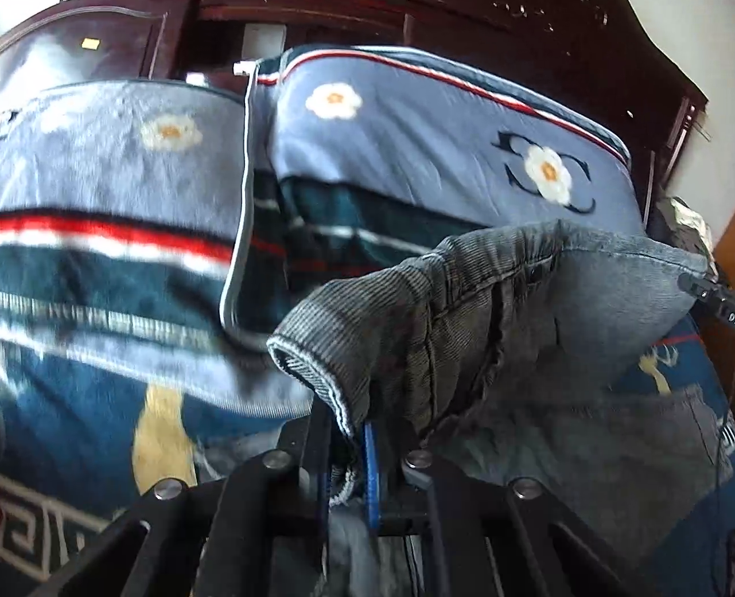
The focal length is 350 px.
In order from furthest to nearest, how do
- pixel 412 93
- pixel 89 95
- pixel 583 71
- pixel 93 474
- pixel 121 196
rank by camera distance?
1. pixel 583 71
2. pixel 412 93
3. pixel 89 95
4. pixel 121 196
5. pixel 93 474

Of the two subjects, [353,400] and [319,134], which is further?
[319,134]

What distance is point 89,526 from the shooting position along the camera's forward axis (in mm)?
127

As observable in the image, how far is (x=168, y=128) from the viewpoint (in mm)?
255

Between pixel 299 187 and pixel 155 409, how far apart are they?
0.215 metres

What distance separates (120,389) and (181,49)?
0.526 metres

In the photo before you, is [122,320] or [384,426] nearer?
[384,426]

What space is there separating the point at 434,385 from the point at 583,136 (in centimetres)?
53.4

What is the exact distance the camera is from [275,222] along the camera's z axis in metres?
0.278

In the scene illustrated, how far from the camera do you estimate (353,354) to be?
3.88 inches

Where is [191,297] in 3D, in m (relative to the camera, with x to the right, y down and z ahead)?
(-0.122, 0.000, 0.224)

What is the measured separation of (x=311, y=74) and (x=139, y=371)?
360 mm

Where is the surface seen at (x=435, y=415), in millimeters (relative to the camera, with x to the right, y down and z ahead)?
(28, 47, 135)

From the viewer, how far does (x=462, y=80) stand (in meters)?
0.421

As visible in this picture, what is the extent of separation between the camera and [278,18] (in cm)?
43.3

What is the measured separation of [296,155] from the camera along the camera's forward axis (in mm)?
300

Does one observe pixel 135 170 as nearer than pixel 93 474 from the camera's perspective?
No

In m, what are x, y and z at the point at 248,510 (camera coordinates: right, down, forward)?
(-0.023, 0.042, 0.058)

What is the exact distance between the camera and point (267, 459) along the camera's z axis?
2.97 inches

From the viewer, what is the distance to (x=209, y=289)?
22.8 centimetres

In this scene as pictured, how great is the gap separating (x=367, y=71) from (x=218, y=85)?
23.3cm

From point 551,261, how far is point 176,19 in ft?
2.056

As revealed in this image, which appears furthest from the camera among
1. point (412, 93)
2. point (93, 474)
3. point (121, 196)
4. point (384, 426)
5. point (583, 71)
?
point (583, 71)
